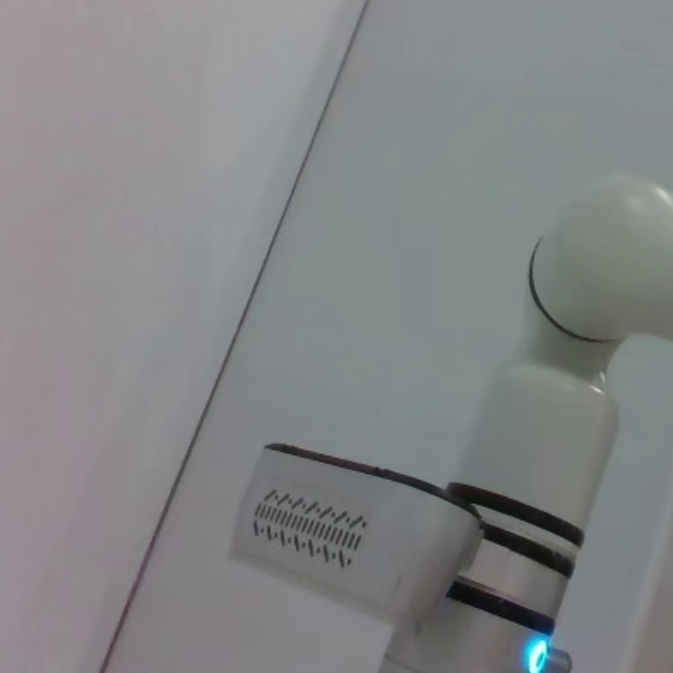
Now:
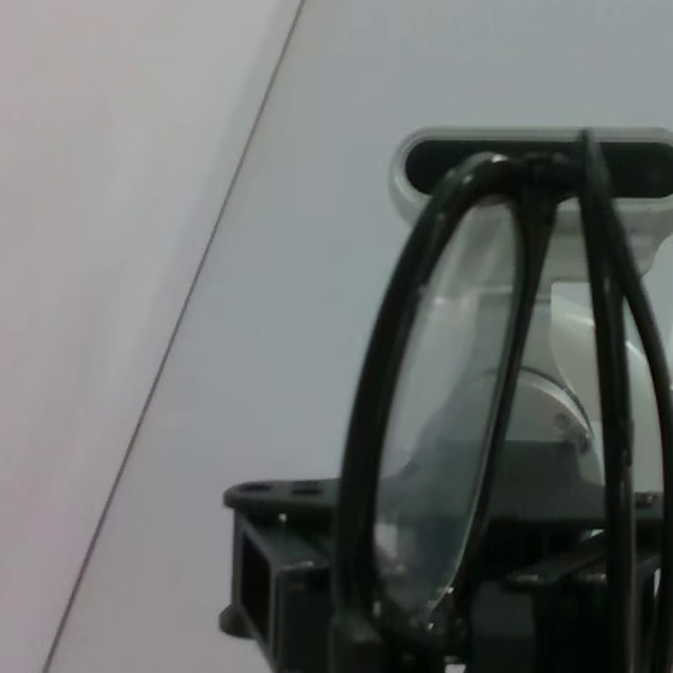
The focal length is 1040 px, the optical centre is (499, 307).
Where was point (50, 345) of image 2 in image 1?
[153, 260]
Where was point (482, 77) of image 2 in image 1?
[559, 15]
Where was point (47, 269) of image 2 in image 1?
[150, 190]
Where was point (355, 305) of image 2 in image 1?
[432, 234]
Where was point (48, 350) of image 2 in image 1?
[152, 265]
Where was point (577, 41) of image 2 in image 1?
out of view
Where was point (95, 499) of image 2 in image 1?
[192, 406]
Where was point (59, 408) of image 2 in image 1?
[161, 319]
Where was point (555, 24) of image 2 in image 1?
out of view
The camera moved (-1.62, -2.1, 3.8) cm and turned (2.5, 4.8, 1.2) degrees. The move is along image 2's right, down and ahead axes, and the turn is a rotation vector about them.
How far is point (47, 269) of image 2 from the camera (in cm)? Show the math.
In image 1: (150, 190)
Lens distortion: small
Without the rotation = (150, 190) rotated by (-2.5, -4.8, -1.2) degrees = (50, 241)
Shift in y = 241 − 269 = -28 px
Pixels from centre = 241 − 307 = -66 px
Depth = (focal length × move down − pixels from centre × move ahead) / shift = (1040 × (-2.1) − (-66) × 3.8) / (-28) = (-2184 − (-250.8)) / (-28) = -1933.2 / (-28) = 69.0 cm
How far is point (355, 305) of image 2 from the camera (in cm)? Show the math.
In image 1: (432, 234)
Lens distortion: small
Without the rotation = (432, 234) rotated by (-2.5, -4.8, -1.2) degrees = (343, 281)
Shift in y = 281 − 305 = -24 px
Pixels from centre = 281 − 307 = -26 px
Depth = (focal length × move down − pixels from centre × move ahead) / shift = (1040 × (-2.1) − (-26) × 3.8) / (-24) = (-2184 − (-98.8)) / (-24) = -2085.2 / (-24) = 86.9 cm
